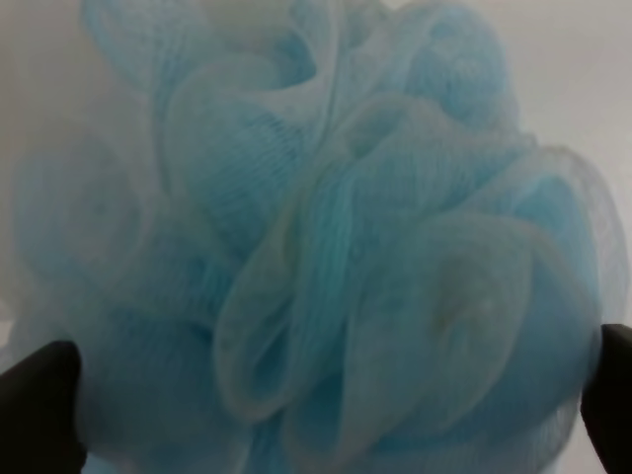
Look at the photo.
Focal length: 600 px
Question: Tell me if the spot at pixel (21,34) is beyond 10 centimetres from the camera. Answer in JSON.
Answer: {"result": true}

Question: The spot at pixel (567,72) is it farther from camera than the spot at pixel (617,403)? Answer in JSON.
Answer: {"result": true}

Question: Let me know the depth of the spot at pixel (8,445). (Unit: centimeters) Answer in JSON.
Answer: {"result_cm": 9.3}

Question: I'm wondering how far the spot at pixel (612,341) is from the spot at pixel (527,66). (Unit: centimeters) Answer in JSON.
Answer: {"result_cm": 9.7}

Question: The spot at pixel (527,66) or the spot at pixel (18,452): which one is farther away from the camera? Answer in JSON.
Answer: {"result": "spot at pixel (527,66)"}

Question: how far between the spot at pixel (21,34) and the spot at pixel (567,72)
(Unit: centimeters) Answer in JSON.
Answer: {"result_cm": 16.0}

